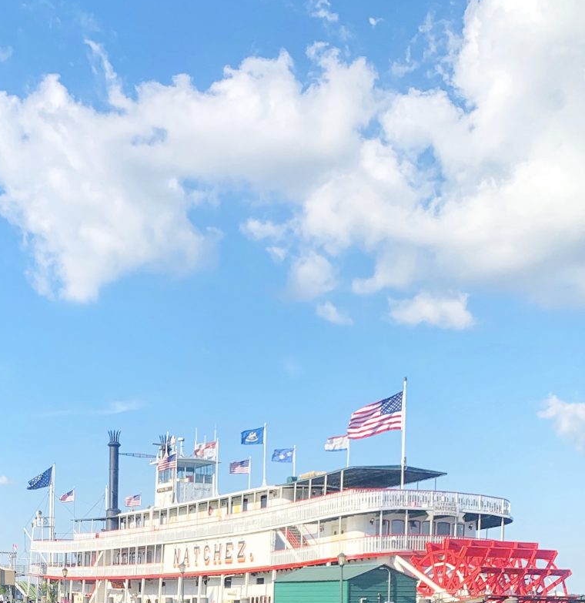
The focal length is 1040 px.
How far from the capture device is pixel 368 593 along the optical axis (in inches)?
1387

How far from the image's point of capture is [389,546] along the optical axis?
39448mm

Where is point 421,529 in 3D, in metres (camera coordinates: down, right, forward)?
(9.36, 5.29, 42.55)

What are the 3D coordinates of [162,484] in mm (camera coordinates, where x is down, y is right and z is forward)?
(11042, -7849, 62410)

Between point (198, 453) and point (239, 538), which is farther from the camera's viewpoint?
point (198, 453)

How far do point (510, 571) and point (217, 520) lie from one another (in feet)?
57.2

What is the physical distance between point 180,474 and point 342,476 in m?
18.7

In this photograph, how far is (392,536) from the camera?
130 ft

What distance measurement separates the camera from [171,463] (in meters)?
59.2

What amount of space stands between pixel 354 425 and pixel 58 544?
3243 centimetres

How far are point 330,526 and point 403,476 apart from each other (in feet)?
12.3

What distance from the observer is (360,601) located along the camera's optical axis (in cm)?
3486

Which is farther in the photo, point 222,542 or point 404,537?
point 222,542

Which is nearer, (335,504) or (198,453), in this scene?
(335,504)

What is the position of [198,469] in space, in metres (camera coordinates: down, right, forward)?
(10.04, -5.63, 61.94)

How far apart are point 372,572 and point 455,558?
4283 mm

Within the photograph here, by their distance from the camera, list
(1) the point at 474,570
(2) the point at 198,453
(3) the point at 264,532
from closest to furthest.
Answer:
(1) the point at 474,570
(3) the point at 264,532
(2) the point at 198,453

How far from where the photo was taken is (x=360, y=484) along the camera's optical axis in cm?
4881

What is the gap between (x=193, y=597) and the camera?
5381 cm

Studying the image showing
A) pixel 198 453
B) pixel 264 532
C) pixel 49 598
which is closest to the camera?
pixel 264 532

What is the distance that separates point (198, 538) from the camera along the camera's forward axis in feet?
172

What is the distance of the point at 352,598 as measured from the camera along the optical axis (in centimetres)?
3489

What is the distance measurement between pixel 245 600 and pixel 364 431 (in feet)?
41.4
